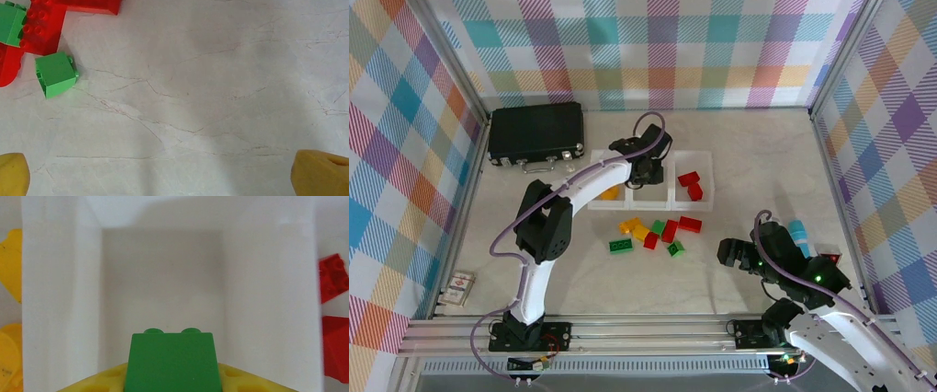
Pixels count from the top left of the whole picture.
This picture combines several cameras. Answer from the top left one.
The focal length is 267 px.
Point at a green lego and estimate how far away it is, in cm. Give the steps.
Pixel: (55, 74)
Edges: (49, 55), (64, 91)
Span in the image = √((64 - 49)² + (91 - 55)²) = 39 px
Real span ≈ 3.8 cm
Distance = focal length · real span / span in the image = 267 · 3.8 / 39 = 26.0 cm
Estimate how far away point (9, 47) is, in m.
0.276
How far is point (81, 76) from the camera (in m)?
0.268
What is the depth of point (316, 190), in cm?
8.1
